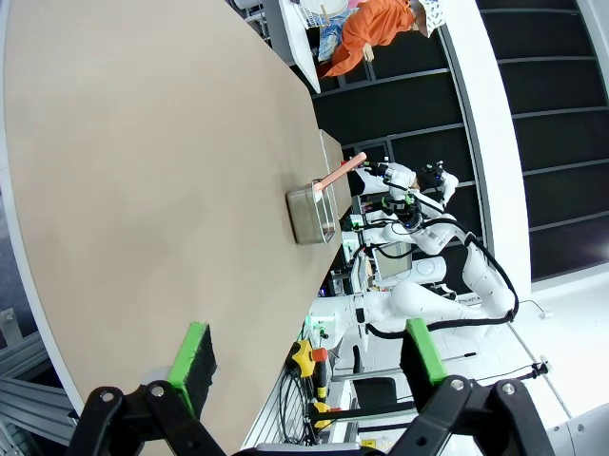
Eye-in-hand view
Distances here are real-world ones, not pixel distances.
**Judging from the image, how far is point x=90, y=63 from point x=476, y=161? Round it.**
about 16 feet

**From the camera, how far is point x=314, y=246? Round it.**
about 3 feet

**Compared with point x=389, y=127, is point x=90, y=63 closer to the camera? Write 1 for yes and 0 for no.**
1

**Point x=476, y=161 is how far from the camera? Round it.**
about 14 feet

**How much is the distance from point x=314, y=246 to point x=561, y=73? Round it.**
about 16 feet

**Give the 3D distance separating point x=389, y=127 and point x=144, y=165. Round it.**
about 16 feet

**Please report the distance between the lens and point x=561, y=73. Round it.**
about 11 feet

